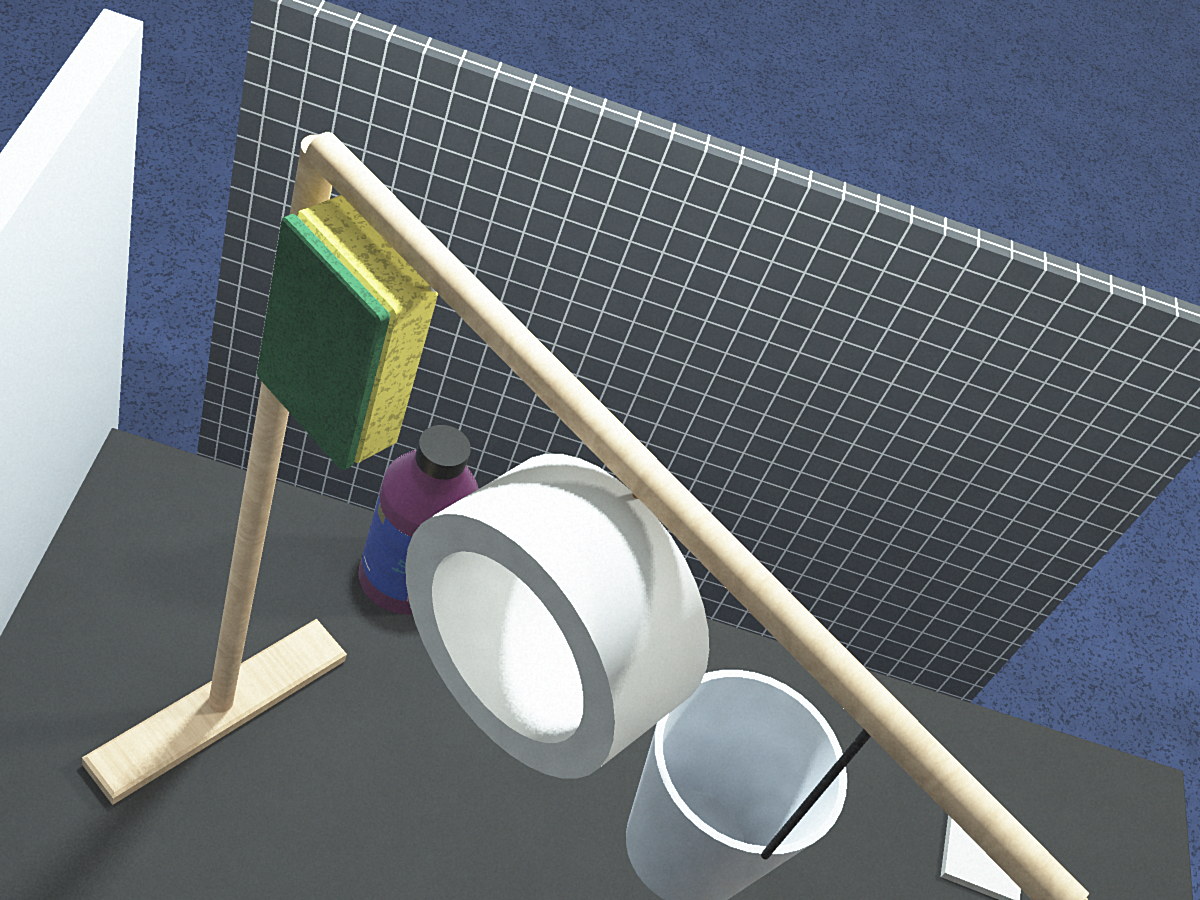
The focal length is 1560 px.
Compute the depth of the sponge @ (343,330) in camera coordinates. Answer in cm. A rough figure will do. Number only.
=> 57
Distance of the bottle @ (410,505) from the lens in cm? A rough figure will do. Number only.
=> 91
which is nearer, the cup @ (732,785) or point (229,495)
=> cup @ (732,785)
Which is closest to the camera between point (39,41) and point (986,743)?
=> point (986,743)
